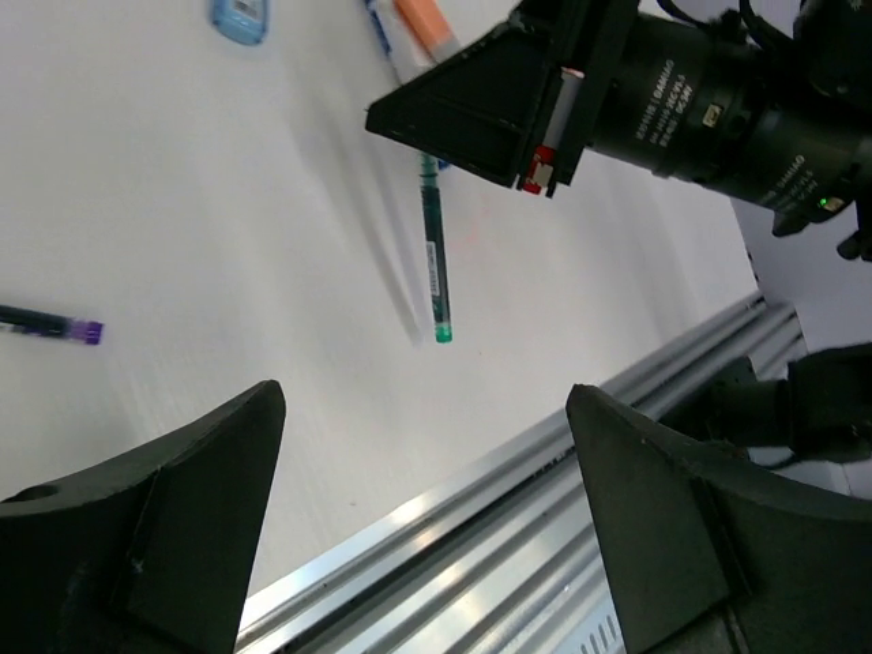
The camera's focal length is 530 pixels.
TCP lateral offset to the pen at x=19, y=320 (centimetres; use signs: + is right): -15
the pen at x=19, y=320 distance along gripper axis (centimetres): 5
